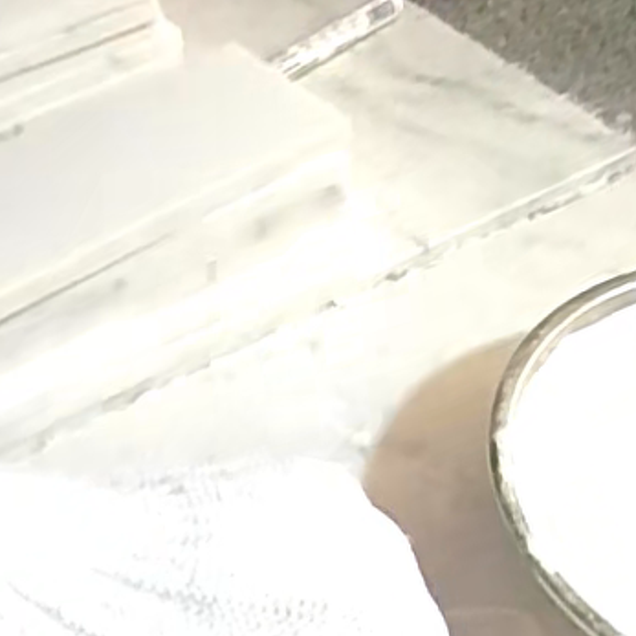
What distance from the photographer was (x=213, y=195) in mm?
361

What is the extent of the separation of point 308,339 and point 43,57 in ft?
0.517

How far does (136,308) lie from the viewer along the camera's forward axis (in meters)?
0.370

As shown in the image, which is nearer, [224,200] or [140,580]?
[140,580]

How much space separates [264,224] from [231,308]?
3.4 cm

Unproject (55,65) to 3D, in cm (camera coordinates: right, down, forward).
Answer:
(-10.5, -10.2, 42.9)

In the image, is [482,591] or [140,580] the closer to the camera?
[140,580]

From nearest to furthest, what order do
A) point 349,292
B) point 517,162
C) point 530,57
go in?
point 349,292
point 517,162
point 530,57

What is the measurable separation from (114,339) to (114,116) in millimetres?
101

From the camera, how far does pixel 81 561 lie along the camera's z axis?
7.80 inches

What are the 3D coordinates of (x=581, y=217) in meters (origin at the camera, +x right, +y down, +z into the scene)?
(0.106, -0.041, 0.430)

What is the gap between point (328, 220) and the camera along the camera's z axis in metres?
0.395

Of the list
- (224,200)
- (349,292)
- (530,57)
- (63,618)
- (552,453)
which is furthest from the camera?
(530,57)

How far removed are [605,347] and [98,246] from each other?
0.525ft

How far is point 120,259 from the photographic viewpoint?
35.1 cm

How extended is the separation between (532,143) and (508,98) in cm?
3.9

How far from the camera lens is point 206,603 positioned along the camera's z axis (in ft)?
0.634

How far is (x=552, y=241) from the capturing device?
1.364 feet

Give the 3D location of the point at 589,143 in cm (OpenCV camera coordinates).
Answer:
(11.9, -7.6, 46.6)

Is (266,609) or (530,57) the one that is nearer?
(266,609)

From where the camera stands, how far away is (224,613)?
192 mm

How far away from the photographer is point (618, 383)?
30.3cm

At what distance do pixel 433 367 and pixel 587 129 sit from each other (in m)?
0.163
